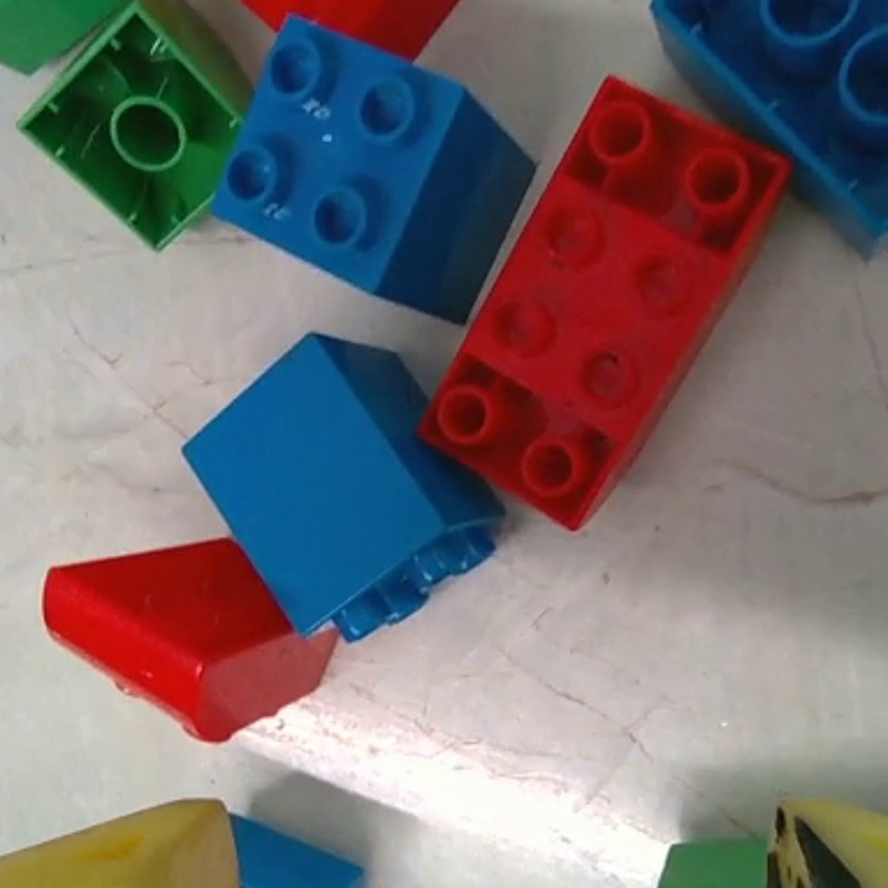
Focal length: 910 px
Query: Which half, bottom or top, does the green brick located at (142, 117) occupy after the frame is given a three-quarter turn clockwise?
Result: bottom
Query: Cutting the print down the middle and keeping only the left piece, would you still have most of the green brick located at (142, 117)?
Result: yes
